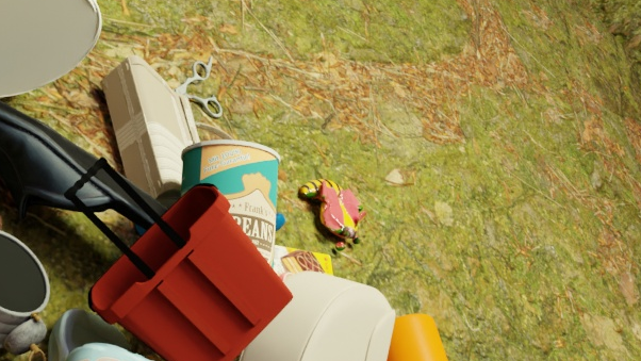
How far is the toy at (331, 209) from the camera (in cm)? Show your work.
Endpoints: (310, 181), (355, 243)
Actual size ~ 9.9 cm
Size in pixels = sqrt((355 - 310)**2 + (243 - 181)**2) = 77 px
Focal length ~ 980 px
Depth = focal length * actual size / size in pixels = 980 * 9.9 / 77 = 126.0 cm
